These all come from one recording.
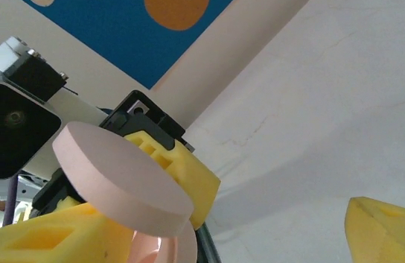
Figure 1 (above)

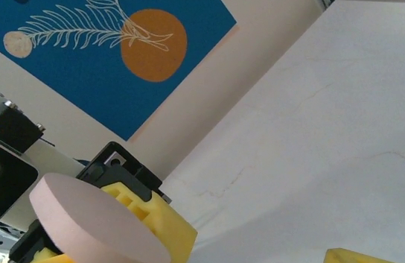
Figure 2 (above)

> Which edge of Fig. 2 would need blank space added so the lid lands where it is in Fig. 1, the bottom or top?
Bottom
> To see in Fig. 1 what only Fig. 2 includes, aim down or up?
Up
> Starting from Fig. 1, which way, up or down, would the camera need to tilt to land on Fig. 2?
Up
